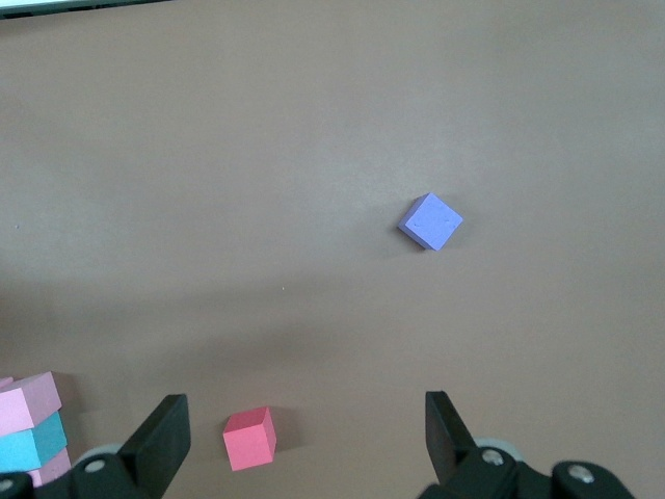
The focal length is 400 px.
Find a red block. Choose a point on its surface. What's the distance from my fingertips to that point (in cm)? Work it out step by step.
Where the fingertips would meet: at (308, 397), depth ≈ 16.4 cm
Red block: at (249, 438), depth ≈ 57.5 cm
Ahead = object depth - fingertip depth = 57.5 - 16.4 = 41.1 cm
Right of the fingertips ≈ -11.1 cm
Down from the fingertips ≈ 20.9 cm
Total distance = sqrt(ahead^2 + right^2 + down^2) = sqrt(41.1^2 + (-11.1)^2 + 20.9^2) = 47.4 cm
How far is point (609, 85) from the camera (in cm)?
61.3
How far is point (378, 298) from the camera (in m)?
0.626
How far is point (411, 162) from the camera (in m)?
0.615
